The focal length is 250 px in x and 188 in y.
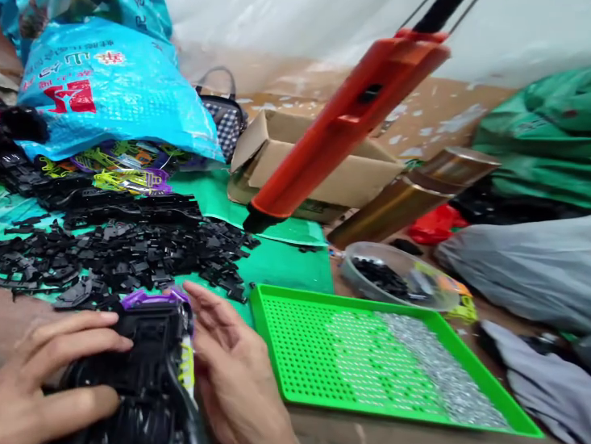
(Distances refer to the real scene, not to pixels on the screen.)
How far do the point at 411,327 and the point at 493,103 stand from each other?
2.807ft

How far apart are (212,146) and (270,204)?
12.99 inches

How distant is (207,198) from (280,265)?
0.218 metres

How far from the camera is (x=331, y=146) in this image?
0.222m

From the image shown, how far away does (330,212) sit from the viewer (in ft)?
2.038

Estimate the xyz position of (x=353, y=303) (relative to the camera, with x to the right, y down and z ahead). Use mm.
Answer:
(67, 147, 449)

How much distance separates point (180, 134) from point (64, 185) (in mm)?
256

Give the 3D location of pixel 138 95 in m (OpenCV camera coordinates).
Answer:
(-0.266, -0.325, 0.401)

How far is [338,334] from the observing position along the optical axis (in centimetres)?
40.0

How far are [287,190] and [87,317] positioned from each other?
0.210 meters

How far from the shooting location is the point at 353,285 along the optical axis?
0.503 meters

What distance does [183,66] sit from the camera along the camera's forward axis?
1.953 ft

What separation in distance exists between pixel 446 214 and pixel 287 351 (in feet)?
2.108

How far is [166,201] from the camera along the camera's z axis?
429 mm

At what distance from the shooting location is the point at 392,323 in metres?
0.467

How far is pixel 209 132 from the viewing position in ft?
1.707

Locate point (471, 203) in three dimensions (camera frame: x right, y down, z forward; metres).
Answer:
(0.389, -0.070, 0.952)

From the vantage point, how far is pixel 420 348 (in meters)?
0.453
